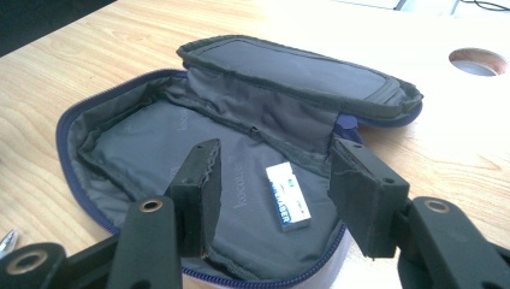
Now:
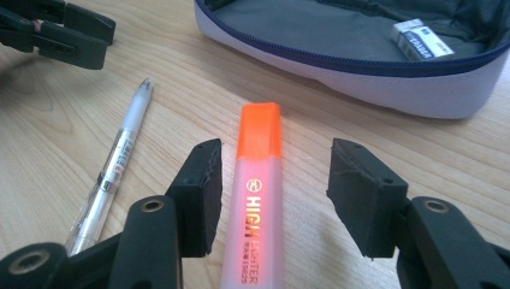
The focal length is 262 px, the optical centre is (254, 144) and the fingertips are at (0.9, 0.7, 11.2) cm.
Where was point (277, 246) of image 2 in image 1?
out of view
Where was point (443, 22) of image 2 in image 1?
[318, 156]
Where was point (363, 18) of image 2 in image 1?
[246, 149]
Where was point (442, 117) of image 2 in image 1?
out of view
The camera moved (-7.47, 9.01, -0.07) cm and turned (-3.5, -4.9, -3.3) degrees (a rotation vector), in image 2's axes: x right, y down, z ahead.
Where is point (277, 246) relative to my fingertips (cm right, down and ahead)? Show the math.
Same point in image 1: out of view, so can't triangulate
Depth by eye ≈ 11.0 cm
Right of the camera = (x − centre x) × depth ÷ focal length = (277 − 254) × 11.0 ÷ 262 = 1.0 cm
Down from the camera = (y − centre y) × depth ÷ focal length = (246 − 144) × 11.0 ÷ 262 = 4.3 cm
From the fingertips = (right, down, depth) − fingertips = (1.0, 4.3, 11.0) − (0.9, 0.7, 11.2) = (0.1, 3.6, -0.2) cm
Would the fingertips close on that exact spot? no
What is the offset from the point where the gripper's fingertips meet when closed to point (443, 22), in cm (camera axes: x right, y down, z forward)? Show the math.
Same point in image 1: (318, 156)
Lens distortion: small
Corrected for the turn = (318, 156) rotated by (3.5, 4.9, 3.3) degrees = (342, 144)
Disparity in y = 144 − 22 = 122 px
Pixels from centre = 144 − 144 = 0 px
Depth = (focal length × move down − pixels from centre × move ahead) ÷ disparity = (262 × 9.01 − 0 × (-0.07)) ÷ 122 = (2360.62 − 0) ÷ 122 = 2360.62 ÷ 122 = 19.3 cm
Right of the camera = (x − centre x) × depth ÷ focal length = (443 − 254) × 19.3 ÷ 262 = 13.9 cm
Down from the camera = (y − centre y) × depth ÷ focal length = (22 − 144) × 19.3 ÷ 262 = -9.0 cm
From the fingertips = (right, down, depth) − fingertips = (13.9, -9.0, 19.3) − (0.9, 0.7, 11.2) = (13.0, -9.7, 8.1) cm
Would the fingertips close on that exact spot? no
